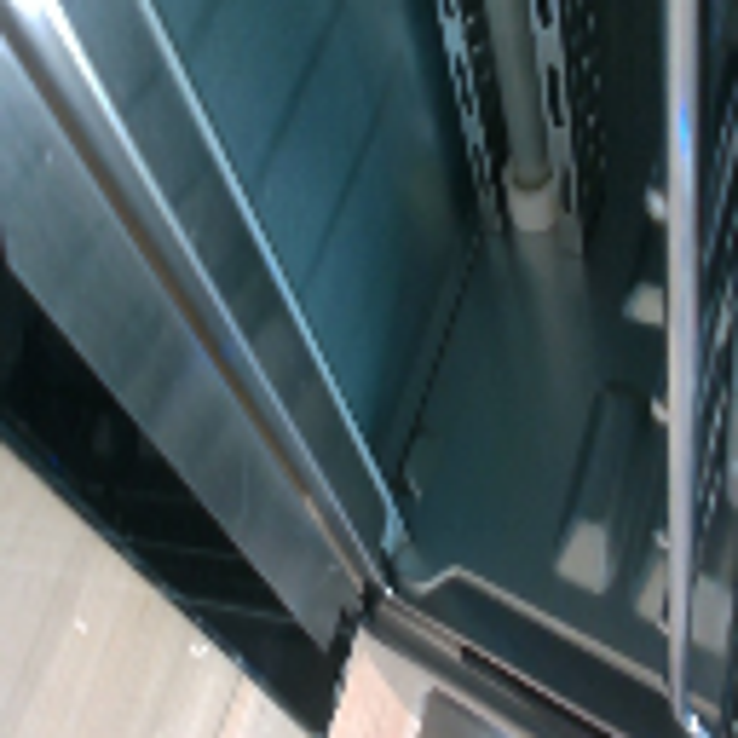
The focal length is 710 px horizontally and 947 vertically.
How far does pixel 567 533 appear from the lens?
17.1cm

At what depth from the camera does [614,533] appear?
0.548 feet

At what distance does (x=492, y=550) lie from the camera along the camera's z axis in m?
0.175

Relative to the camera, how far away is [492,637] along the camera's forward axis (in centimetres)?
17.1

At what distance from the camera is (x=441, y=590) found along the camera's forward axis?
17.8 cm

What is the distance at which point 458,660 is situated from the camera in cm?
17.9

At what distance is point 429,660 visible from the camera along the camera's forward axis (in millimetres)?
181

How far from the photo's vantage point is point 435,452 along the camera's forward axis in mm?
188

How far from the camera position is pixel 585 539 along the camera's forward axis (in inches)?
6.64
